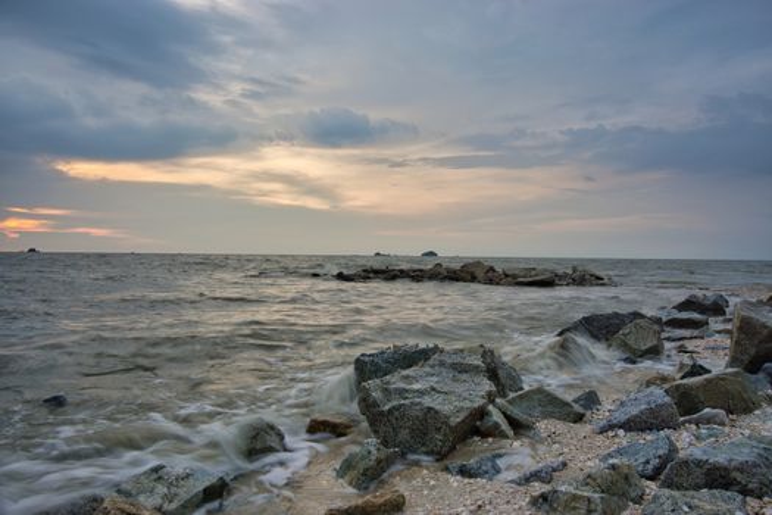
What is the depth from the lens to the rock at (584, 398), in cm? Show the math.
Opposite edges: (575, 404), (597, 391)
Real size across the line of sight ≈ 27.6 cm
Apparent size = sqrt((597 - 575)^2 + (404 - 391)^2) = 26 px
Focal length ≈ 560 px
Distance = focal length * real size / apparent size = 560 * 27.6 / 26 = 594.5 cm
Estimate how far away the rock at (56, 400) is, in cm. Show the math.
Opposite edges: (42, 402), (67, 399)
Real size across the line of sight ≈ 29.6 cm
Apparent size = sqrt((67 - 42)^2 + (402 - 399)^2) = 25 px
Distance = focal length * real size / apparent size = 560 * 29.6 / 25 = 663.0 cm
